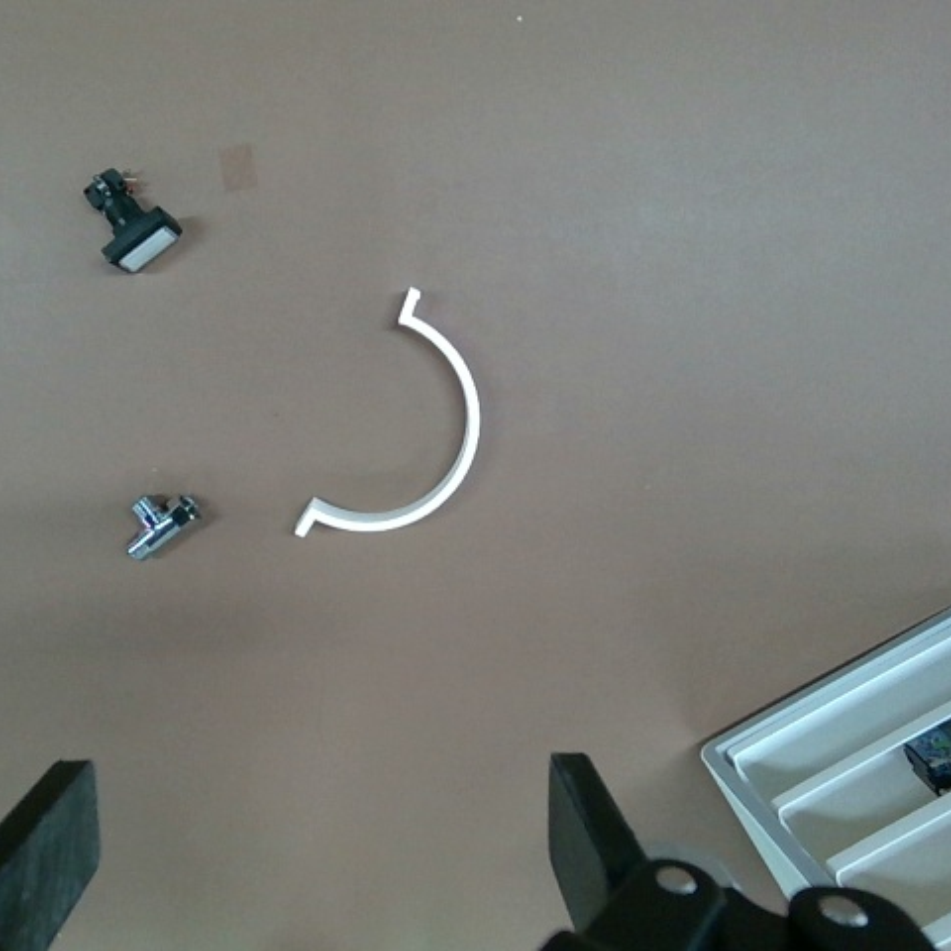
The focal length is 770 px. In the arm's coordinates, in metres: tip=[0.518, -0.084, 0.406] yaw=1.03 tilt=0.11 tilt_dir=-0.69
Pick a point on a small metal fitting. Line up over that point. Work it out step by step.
Small metal fitting: pixel (163, 520)
Where the gripper would land: (369, 461)
Offset right in the image ≈ -0.151 m
Offset up in the image ≈ -0.037 m
Image right, in the arm's axes = (cos(yaw), sin(yaw)) = (cos(1.03), sin(1.03)) = (0.515, 0.857)
Image up, in the arm's axes = (-sin(yaw), cos(yaw)) = (-0.857, 0.515)
Move = offset right * image right + offset up * image up = -0.151 * (0.515, 0.857) + (-0.037) * (-0.857, 0.515) = (-0.046, -0.148) m
Goal = tip + move = (0.518, -0.084) + (-0.046, -0.148) = (0.472, -0.232) m
Length of the move = sqrt((-0.046)^2 + (-0.148)^2) = 0.155 m
Already lined up (within 0.02 m)? 0.155 >= 0.02, so no
